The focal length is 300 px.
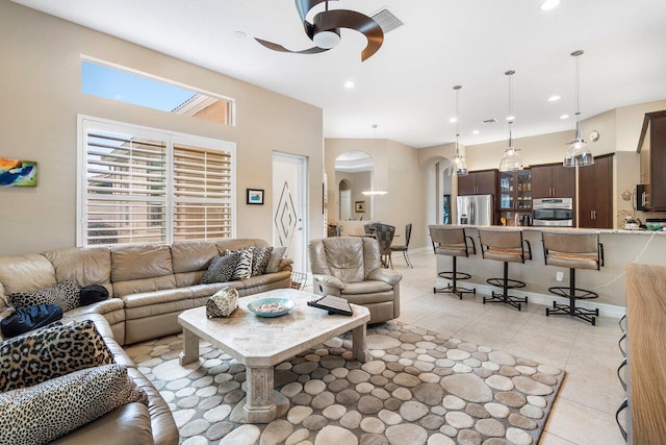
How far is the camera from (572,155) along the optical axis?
3.85 m

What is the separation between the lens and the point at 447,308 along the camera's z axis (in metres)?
4.00

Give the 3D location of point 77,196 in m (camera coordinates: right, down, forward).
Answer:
(-2.74, -0.28, 3.25)

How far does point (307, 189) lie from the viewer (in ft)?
18.2

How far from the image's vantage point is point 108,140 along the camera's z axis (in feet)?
11.3

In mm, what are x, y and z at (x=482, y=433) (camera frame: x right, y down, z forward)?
(864, 1216, 1753)

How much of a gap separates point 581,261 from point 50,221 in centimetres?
568

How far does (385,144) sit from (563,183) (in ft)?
13.5

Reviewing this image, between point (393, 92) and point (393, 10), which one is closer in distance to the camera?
point (393, 10)

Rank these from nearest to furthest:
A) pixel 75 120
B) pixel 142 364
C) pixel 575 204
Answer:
pixel 142 364 → pixel 75 120 → pixel 575 204

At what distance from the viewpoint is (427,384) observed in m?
2.24

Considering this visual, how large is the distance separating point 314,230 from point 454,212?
4573mm

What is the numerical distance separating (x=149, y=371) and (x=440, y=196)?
8774mm

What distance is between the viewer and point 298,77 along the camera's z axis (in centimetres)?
441

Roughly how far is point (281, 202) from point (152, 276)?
2.42 meters

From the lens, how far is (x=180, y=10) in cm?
294

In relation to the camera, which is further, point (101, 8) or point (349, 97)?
point (349, 97)

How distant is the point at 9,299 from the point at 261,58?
11.5 feet

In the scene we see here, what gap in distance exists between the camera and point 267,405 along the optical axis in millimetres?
1867

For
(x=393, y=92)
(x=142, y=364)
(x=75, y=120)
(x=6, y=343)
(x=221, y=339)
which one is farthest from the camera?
(x=393, y=92)

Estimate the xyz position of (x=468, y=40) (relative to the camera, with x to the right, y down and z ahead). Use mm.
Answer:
(1519, -2037, 3391)

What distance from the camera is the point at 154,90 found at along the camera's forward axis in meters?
3.86

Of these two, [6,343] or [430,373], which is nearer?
[6,343]
